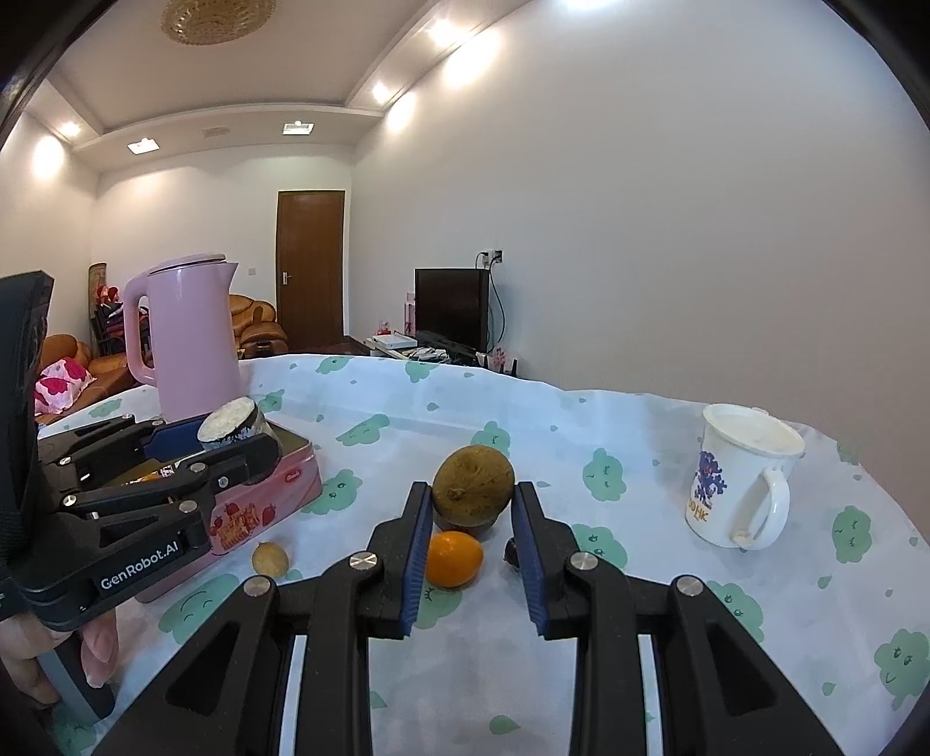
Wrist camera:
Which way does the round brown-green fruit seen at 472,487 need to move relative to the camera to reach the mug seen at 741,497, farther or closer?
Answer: farther
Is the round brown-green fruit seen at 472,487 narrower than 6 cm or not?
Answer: Yes.
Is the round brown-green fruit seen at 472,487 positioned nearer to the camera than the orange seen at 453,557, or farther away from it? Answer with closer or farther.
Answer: closer
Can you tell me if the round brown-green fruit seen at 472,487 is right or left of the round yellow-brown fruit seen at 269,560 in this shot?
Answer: right
